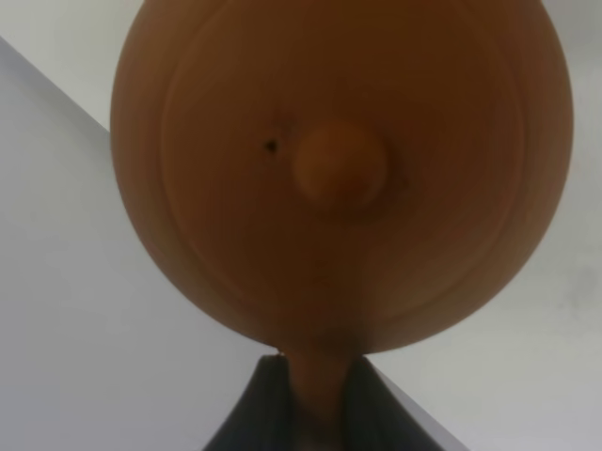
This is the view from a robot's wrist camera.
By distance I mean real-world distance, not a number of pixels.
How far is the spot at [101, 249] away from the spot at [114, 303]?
Around 0.039 meters, point to point.
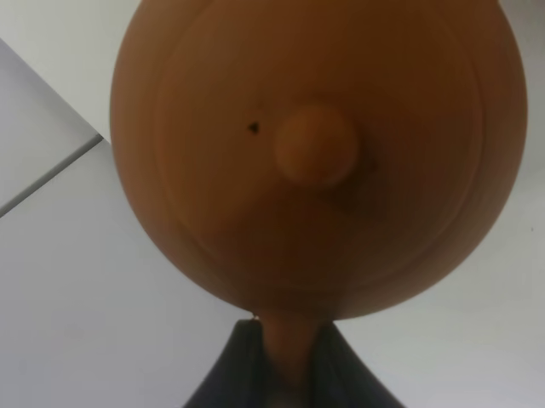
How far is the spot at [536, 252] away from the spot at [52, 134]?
Around 0.251 meters, point to point.
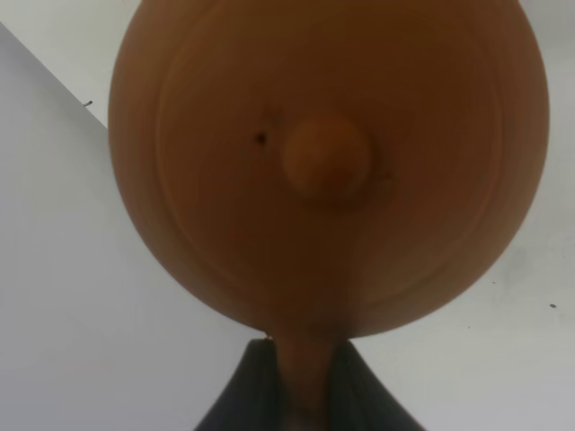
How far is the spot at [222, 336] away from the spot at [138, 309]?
Around 0.081 meters, point to point.
